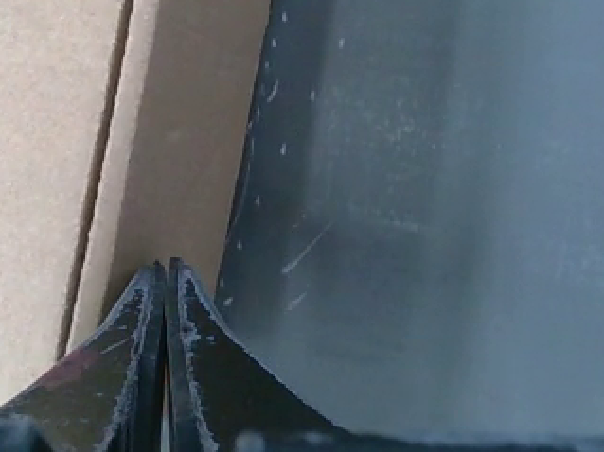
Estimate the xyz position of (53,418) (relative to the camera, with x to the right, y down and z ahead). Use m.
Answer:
(-0.025, 0.020, 0.074)

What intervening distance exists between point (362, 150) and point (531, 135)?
0.038 meters

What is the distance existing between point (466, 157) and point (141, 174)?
0.257ft

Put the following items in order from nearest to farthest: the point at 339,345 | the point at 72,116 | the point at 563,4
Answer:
the point at 72,116 → the point at 563,4 → the point at 339,345

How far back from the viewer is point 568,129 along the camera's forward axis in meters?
0.172

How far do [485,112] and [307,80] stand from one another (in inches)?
1.72

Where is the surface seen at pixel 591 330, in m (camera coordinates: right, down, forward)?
(0.062, 0.022, 0.175)

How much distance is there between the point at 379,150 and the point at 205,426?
12.1cm

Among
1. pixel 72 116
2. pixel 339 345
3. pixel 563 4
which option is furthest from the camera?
pixel 339 345

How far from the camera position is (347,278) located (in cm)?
19.1

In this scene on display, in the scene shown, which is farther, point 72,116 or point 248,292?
point 248,292

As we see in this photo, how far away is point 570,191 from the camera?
173 mm

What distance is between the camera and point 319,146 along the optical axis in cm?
19.1

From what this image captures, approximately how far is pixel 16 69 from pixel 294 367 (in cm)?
10.4

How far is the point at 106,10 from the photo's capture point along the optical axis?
0.136 m

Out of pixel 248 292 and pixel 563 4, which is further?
pixel 248 292

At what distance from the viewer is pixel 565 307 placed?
0.578 ft

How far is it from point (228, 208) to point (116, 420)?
0.123 meters

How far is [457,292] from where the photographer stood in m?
0.183

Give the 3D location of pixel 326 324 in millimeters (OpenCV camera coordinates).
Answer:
(6, 25, 194)

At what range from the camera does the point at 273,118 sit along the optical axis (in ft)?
0.635

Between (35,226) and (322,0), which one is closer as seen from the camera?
(35,226)

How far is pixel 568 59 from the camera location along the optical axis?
6.72 inches
